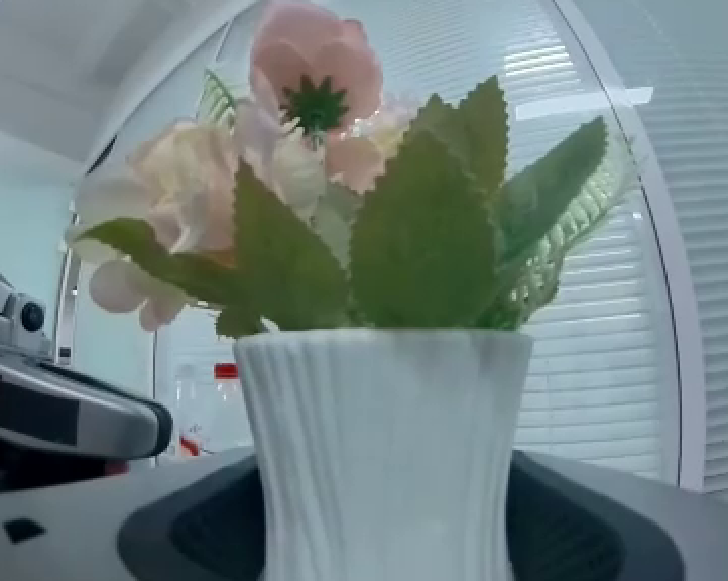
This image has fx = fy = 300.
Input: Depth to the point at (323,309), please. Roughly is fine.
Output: 3 inches
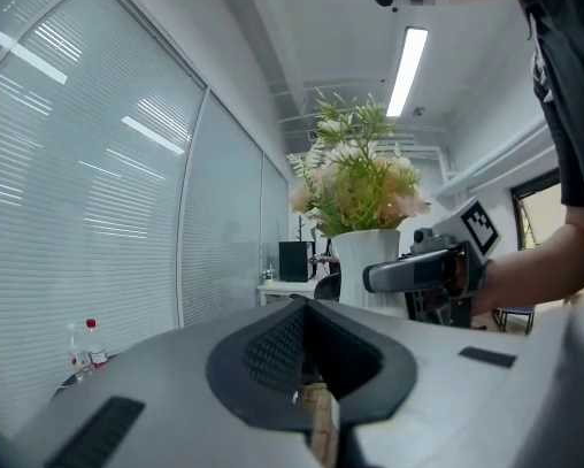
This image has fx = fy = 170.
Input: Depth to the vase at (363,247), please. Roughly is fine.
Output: 6 inches
